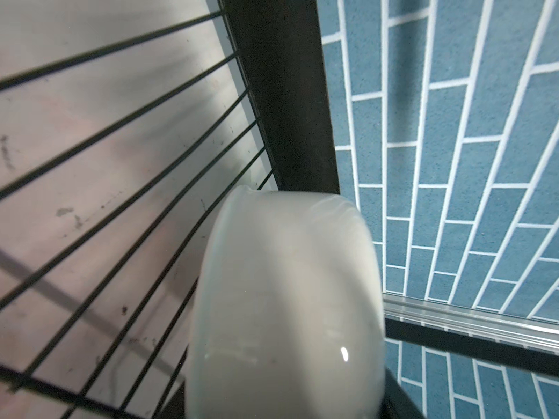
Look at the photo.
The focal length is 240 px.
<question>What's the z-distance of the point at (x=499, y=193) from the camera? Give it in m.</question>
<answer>0.30 m</answer>
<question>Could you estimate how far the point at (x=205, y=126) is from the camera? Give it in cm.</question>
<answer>15 cm</answer>
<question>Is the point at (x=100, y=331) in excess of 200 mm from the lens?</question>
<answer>no</answer>
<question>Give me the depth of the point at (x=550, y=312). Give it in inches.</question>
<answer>16 in</answer>
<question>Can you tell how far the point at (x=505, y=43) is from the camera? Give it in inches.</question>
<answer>9 in</answer>
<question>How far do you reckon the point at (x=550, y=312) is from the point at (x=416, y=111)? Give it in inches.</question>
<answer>17 in</answer>
